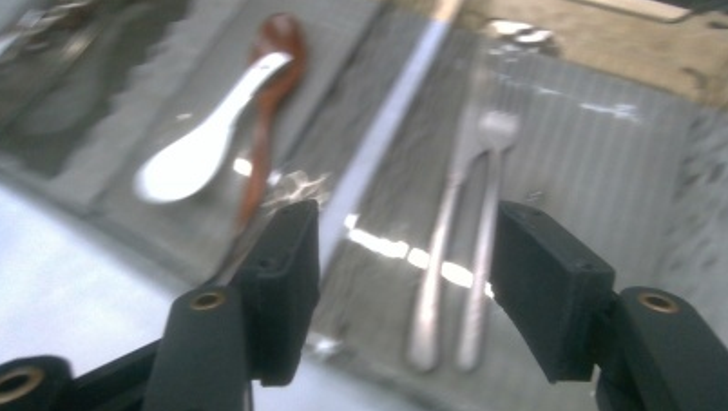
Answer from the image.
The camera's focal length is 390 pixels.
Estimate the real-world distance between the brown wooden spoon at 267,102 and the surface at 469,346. My estimate is 199mm.
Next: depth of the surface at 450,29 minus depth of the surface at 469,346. The surface at 450,29 sits 71mm further back.
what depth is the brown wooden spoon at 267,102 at Close to 266mm.
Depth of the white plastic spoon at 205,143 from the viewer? I'd estimate 257mm.
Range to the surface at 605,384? Looks like 67mm.
